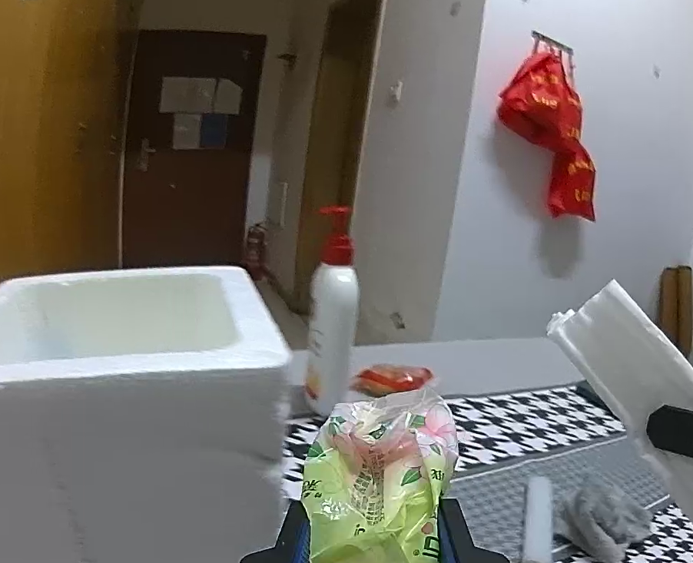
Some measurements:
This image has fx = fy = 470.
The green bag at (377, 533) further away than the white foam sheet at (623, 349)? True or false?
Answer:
false
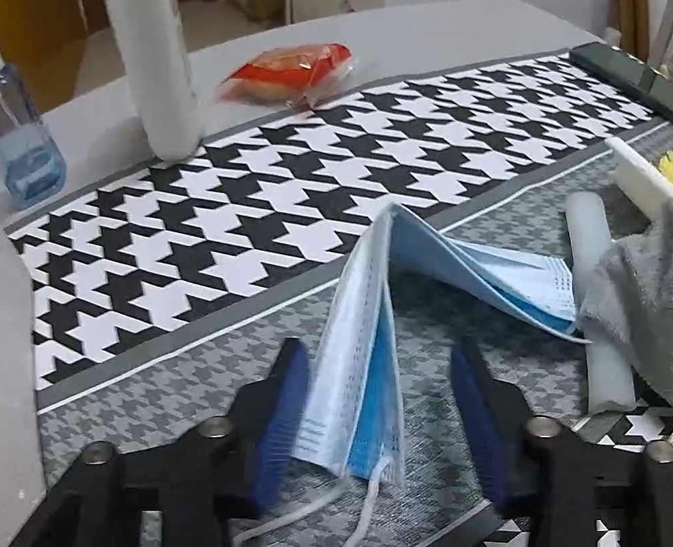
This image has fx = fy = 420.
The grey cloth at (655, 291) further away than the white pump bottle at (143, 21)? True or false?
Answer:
false
